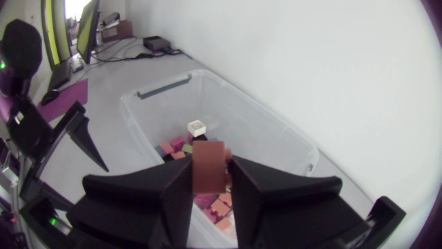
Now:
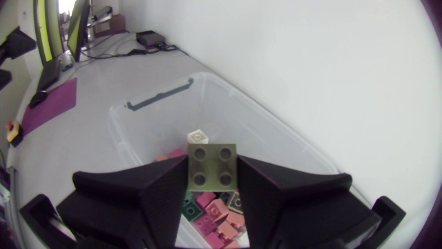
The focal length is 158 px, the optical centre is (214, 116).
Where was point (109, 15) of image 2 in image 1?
[117, 21]
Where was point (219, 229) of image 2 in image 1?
[213, 208]
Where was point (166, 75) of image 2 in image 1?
[171, 76]
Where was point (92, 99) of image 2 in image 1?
[102, 97]
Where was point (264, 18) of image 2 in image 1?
[258, 21]
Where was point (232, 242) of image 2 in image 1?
[223, 219]
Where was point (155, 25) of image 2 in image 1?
[161, 31]
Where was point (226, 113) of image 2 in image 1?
[219, 102]
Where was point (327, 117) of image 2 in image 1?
[319, 110]
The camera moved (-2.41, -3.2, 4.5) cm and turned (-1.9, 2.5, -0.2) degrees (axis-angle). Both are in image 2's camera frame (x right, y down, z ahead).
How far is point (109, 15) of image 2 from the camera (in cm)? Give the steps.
Match in image 1: (117, 21)
Lens distortion: too large to triangulate
Depth ≈ 84.4 cm
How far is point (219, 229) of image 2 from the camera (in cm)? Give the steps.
Match in image 1: (213, 208)
Lens distortion: too large to triangulate
Depth ≈ 21.2 cm
